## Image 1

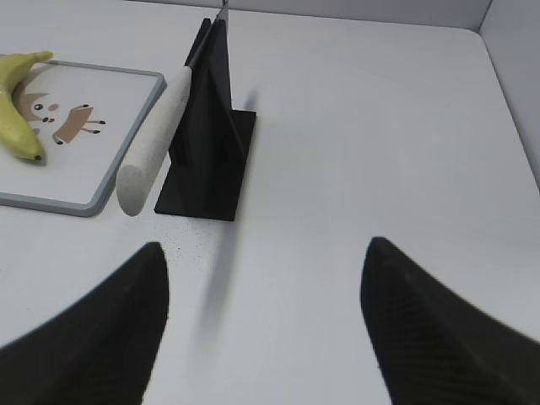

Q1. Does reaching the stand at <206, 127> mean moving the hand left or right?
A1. Left

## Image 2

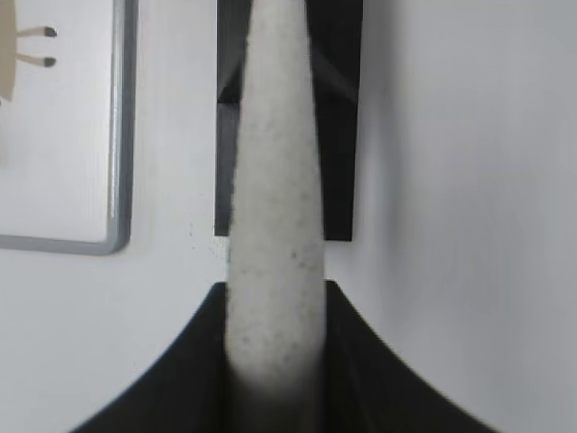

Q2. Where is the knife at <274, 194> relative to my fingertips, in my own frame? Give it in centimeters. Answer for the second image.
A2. Left: 0.1 cm / up: 4.0 cm / back: 1.8 cm

